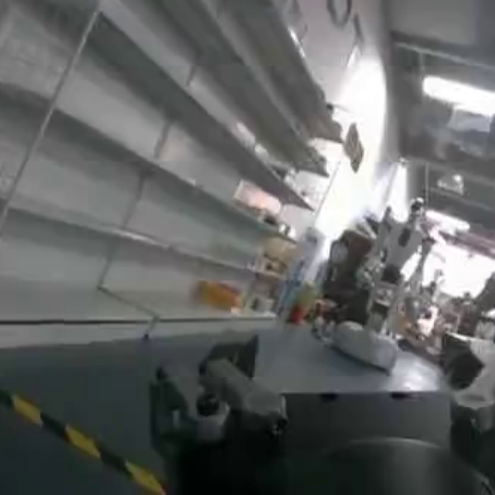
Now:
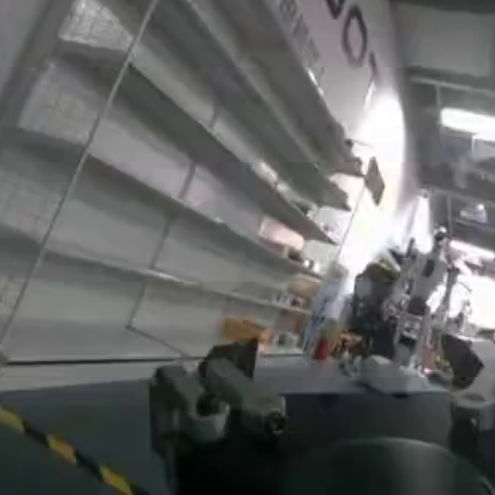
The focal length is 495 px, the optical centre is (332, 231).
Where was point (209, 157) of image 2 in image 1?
[185, 115]
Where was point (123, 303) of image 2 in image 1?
[92, 263]
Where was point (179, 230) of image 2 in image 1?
[153, 190]
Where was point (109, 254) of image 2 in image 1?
[78, 212]
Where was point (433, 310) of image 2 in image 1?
[406, 279]
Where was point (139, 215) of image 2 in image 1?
[110, 173]
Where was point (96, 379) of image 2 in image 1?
[64, 340]
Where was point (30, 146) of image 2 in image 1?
out of view
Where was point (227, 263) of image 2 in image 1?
[201, 225]
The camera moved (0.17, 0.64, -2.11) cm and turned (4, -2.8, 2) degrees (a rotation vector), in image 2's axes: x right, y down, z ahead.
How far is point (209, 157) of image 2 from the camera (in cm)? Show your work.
Same point in image 1: (185, 115)
Lens distortion: small
Corrected for the turn = (185, 115) rotated by (-4, 2.8, -2) degrees = (209, 157)
Parallax in x = 209 - 209 = 0 px, too small to triangulate
Estimated depth ~ 264.6 cm
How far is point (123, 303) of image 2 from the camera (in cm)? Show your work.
Same point in image 1: (92, 263)
Lens distortion: small
Corrected for the turn = (92, 263) rotated by (-4, 2.8, -2) degrees = (121, 305)
Parallax in x = 121 - 123 = -2 px, too small to triangulate
Estimated depth ~ 242.6 cm
